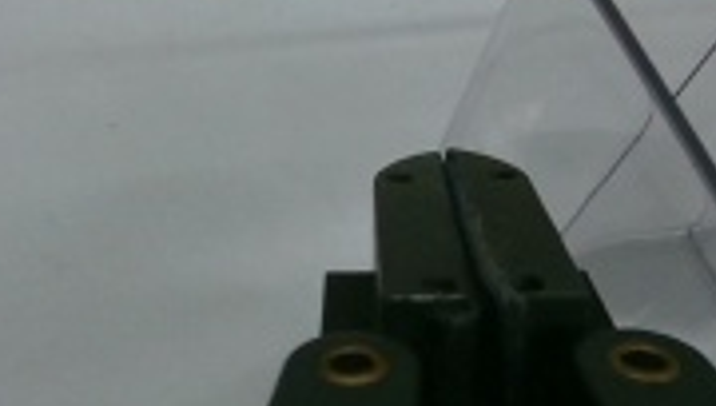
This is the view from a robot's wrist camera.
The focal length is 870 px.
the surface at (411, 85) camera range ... 20.8 cm.
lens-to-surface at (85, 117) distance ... 18.5 cm.
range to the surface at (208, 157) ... 18.6 cm.
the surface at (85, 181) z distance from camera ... 17.6 cm.
